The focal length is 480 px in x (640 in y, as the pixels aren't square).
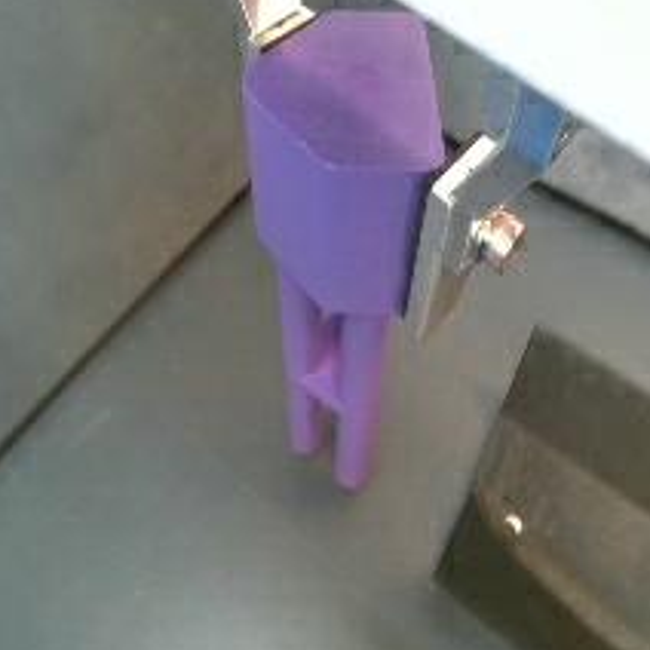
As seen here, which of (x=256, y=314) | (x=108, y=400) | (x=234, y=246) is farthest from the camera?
(x=234, y=246)

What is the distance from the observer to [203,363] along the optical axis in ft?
0.921

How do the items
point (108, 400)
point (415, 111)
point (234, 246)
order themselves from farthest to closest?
1. point (234, 246)
2. point (108, 400)
3. point (415, 111)

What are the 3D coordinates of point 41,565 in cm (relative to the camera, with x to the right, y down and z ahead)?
(-13.7, 8.7, 22.7)

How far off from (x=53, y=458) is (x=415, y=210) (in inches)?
8.60

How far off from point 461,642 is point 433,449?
0.071m

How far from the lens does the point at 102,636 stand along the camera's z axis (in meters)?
0.213

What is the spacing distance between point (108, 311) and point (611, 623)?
27.0 cm

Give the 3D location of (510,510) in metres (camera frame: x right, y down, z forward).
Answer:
(0.090, 0.068, 0.232)

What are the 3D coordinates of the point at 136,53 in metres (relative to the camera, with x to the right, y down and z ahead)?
(-0.118, -0.127, 0.298)

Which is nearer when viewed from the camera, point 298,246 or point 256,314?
point 298,246

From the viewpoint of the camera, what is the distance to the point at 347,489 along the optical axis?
9.51 inches

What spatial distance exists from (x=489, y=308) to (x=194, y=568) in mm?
203

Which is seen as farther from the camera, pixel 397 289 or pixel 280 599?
pixel 280 599

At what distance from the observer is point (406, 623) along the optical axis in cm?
21.5

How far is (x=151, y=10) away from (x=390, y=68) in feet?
0.716

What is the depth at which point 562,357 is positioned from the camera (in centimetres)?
24.1

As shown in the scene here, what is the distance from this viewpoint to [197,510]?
9.46 inches

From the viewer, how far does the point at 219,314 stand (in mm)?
298

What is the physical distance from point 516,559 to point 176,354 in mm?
200

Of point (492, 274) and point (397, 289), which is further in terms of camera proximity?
point (492, 274)

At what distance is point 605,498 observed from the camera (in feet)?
0.769

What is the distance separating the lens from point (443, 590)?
0.222 meters
